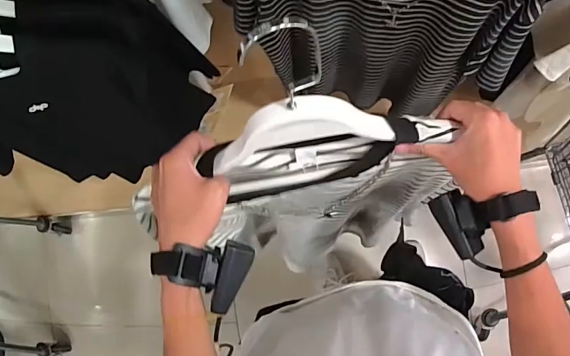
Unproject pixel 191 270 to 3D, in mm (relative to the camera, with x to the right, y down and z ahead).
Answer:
(-83, 79, 360)

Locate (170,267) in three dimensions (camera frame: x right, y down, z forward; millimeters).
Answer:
(-103, 78, 362)

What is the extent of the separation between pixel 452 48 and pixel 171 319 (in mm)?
634

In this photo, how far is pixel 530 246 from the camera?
349 millimetres

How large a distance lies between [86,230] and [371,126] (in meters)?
1.35

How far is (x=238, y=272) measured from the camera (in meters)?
0.40

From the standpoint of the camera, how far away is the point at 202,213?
0.38 m

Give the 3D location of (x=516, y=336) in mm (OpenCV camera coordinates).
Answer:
(220, 163, 358)

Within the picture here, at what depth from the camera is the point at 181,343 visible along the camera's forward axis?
36.8 centimetres

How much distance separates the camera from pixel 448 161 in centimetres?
38.3

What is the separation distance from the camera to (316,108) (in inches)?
13.09

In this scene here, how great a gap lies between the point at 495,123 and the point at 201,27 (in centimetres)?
59.6

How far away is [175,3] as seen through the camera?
65.6 cm

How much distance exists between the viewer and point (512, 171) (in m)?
0.36

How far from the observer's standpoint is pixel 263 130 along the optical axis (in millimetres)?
345
